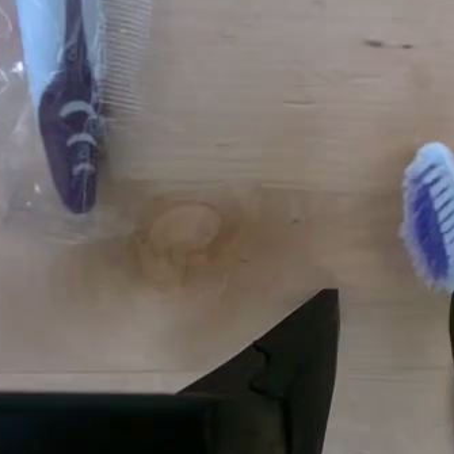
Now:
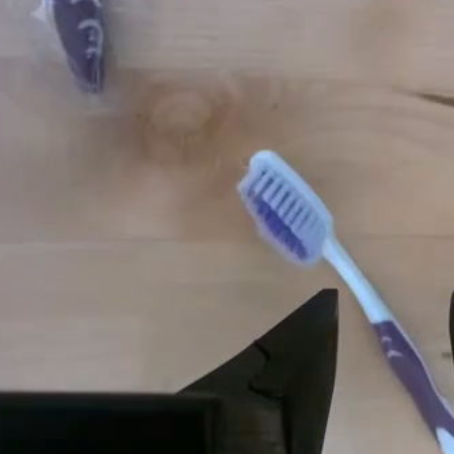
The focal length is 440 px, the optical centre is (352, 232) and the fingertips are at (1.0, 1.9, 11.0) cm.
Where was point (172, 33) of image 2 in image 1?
[179, 141]
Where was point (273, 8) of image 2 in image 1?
[299, 113]
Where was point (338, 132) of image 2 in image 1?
[373, 248]
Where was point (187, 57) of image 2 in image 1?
[195, 168]
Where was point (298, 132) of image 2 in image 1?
[324, 249]
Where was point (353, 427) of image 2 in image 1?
out of view
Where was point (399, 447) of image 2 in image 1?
out of view
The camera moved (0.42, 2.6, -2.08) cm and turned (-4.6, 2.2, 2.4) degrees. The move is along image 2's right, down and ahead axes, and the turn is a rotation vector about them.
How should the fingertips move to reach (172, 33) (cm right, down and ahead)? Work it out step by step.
Match in image 1: (179, 141)
Lens distortion: small
Without the rotation = (179, 141) rotated by (4.6, -2.2, -2.4) degrees = (151, 110)
Disparity in y = 110 - 33 = 77 px
Pixels from centre = 110 - 232 = -122 px
Depth = (focal length * move down - pixels from centre * move ahead) / disparity = (440 * 2.6 - (-122) * (-2.08)) / 77 = (1144 - 253.76) / 77 = 890.24 / 77 = 11.6 cm
Right of the camera = (x - centre x) * depth / focal length = (172 - 352) * 11.6 / 440 = -4.7 cm
Down from the camera = (y - centre y) * depth / focal length = (33 - 232) * 11.6 / 440 = -5.2 cm
From the fingertips = (right, down, depth) - fingertips = (-4.7, -5.2, 11.6) - (1.0, 1.9, 11.0) = (-5.7, -7.1, 0.6) cm
Between the fingers? no
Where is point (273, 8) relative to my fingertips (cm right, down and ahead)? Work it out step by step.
Match in image 1: (299, 113)
Lens distortion: small
Without the rotation = (299, 113) rotated by (4.6, -2.2, -2.4) degrees = (274, 76)
Disparity in y = 76 - 8 = 68 px
Pixels from centre = 76 - 232 = -156 px
Depth = (focal length * move down - pixels from centre * move ahead) / disparity = (440 * 2.6 - (-156) * (-2.08)) / 68 = (1144 - 324.48) / 68 = 819.52 / 68 = 12.1 cm
Right of the camera = (x - centre x) * depth / focal length = (273 - 352) * 12.1 / 440 = -2.2 cm
Down from the camera = (y - centre y) * depth / focal length = (8 - 232) * 12.1 / 440 = -6.2 cm
From the fingertips = (right, down, depth) - fingertips = (-2.2, -6.2, 12.1) - (1.0, 1.9, 11.0) = (-3.2, -8.1, 1.1) cm
Between the fingers? no
